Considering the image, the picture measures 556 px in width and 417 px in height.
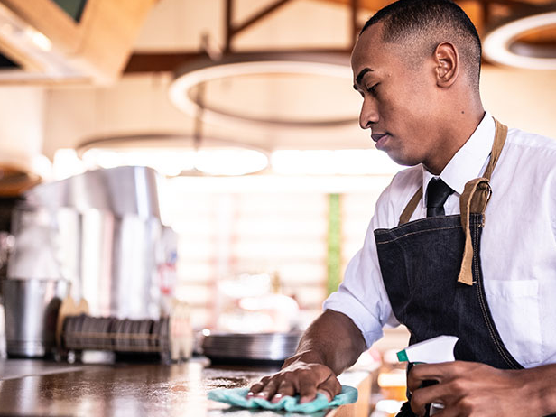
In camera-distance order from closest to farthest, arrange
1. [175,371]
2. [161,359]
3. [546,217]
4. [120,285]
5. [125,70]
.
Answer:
[546,217] < [175,371] < [161,359] < [120,285] < [125,70]

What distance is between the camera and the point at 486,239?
1.31 metres

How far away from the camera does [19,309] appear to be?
2341mm

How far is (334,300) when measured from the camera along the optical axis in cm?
159

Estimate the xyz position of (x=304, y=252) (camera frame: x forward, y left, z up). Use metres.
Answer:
(9.12, -0.33, -0.54)

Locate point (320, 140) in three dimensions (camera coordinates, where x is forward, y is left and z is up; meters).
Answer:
(9.01, -0.53, 0.84)

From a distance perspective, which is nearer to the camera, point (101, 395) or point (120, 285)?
point (101, 395)

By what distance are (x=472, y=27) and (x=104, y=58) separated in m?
2.31

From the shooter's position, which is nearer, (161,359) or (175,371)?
(175,371)

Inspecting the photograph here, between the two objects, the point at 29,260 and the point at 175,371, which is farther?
the point at 29,260

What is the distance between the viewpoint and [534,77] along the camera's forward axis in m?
8.65

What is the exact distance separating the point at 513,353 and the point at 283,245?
26.0 feet

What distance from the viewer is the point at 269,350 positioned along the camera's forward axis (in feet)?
6.39

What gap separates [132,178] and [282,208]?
6.57m

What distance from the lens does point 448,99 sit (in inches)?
54.9

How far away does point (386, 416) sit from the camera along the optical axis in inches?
124

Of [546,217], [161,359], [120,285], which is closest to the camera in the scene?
[546,217]

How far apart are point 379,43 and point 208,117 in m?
5.89

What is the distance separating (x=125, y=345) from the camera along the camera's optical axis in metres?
2.15

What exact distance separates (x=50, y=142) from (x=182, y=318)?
8.18 metres

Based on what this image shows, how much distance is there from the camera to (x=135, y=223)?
2658mm

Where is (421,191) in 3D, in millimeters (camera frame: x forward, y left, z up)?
(1541, -306, 36)

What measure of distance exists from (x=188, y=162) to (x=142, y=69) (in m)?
1.39
